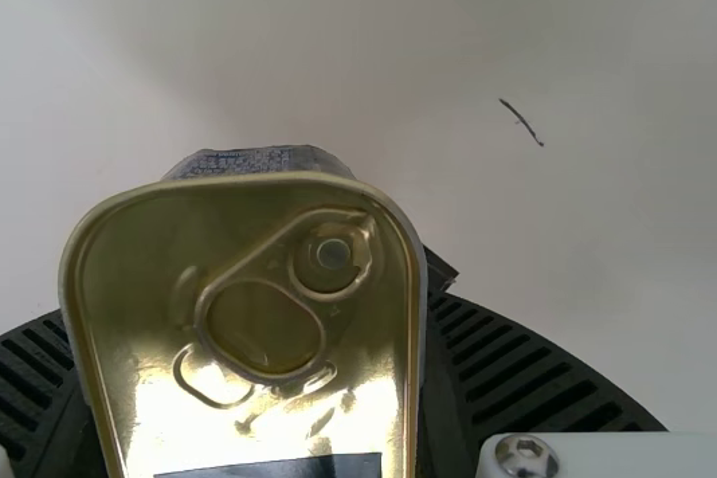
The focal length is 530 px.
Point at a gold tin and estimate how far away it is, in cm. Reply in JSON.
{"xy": [243, 312], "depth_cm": 8.0}
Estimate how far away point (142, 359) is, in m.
0.081
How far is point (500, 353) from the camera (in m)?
0.089
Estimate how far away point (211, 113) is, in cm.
19.1
